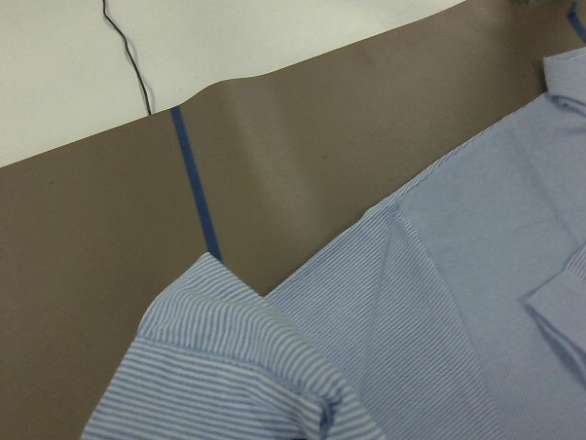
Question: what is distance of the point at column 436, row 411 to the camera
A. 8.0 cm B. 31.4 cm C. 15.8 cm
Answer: B. 31.4 cm

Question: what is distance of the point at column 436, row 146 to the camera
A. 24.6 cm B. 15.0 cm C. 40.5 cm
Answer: C. 40.5 cm

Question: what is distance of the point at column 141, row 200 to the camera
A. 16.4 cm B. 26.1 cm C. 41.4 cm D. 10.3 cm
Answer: C. 41.4 cm

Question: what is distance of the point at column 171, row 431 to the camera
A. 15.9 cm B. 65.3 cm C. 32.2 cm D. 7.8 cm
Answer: A. 15.9 cm

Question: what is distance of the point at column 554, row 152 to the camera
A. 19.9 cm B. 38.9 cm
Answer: B. 38.9 cm

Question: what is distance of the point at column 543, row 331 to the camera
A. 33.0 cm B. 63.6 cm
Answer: A. 33.0 cm

